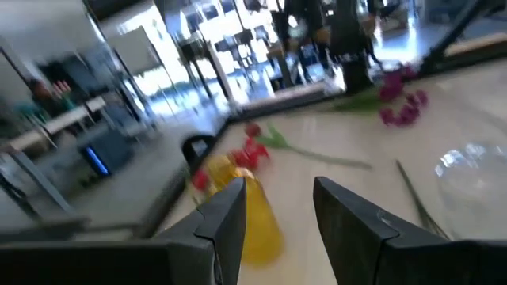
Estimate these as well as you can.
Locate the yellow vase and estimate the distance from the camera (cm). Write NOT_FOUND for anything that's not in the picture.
(253, 218), 27.5 centimeters
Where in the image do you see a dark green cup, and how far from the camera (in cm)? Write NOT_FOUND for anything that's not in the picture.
NOT_FOUND
